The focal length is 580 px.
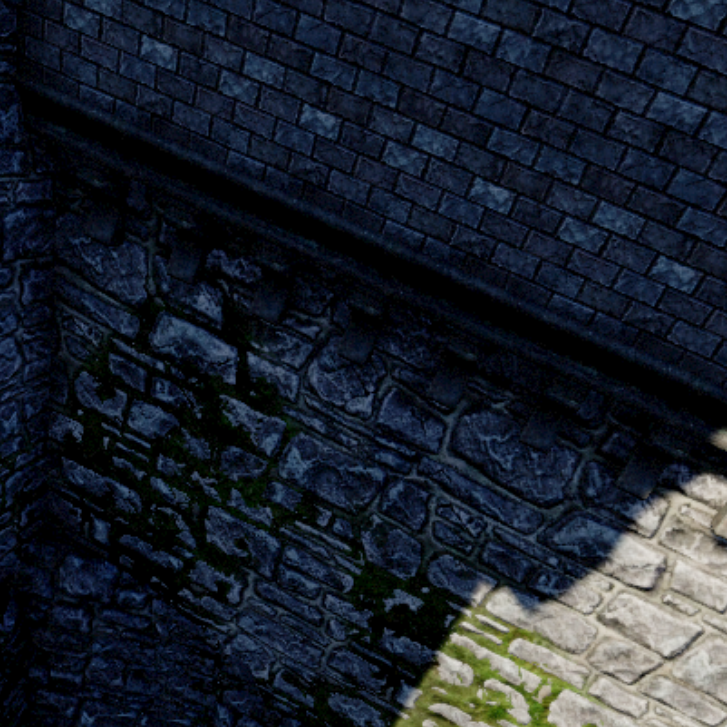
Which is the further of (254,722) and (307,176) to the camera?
(254,722)

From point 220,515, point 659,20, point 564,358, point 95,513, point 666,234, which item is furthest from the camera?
point 95,513

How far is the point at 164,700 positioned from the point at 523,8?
1019 cm

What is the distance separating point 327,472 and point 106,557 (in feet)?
14.1

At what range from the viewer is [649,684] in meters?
6.13

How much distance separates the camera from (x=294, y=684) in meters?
8.23

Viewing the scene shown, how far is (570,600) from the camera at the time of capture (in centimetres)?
613

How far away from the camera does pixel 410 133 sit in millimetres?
4690

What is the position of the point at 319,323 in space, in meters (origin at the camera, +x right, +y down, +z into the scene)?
(-0.43, -0.37, 6.08)

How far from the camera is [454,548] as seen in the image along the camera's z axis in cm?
643

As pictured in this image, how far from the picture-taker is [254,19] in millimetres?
4840

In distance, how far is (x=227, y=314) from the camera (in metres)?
6.44

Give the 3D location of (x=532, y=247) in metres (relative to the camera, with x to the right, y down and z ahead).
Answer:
(1.34, -0.89, 4.63)

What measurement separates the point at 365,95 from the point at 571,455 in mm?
3706

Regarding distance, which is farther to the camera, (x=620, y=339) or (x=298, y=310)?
(x=298, y=310)

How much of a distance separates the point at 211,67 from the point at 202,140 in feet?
1.84

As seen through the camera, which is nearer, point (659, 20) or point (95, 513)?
point (659, 20)

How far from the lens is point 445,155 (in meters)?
4.65

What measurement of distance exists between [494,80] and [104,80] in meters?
3.40

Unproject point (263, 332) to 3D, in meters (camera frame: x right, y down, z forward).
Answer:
(-1.05, -0.29, 6.36)

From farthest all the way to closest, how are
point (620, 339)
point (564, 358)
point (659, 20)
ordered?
point (564, 358) > point (620, 339) > point (659, 20)

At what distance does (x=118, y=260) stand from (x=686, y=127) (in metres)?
5.58

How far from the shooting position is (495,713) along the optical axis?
7.07 m
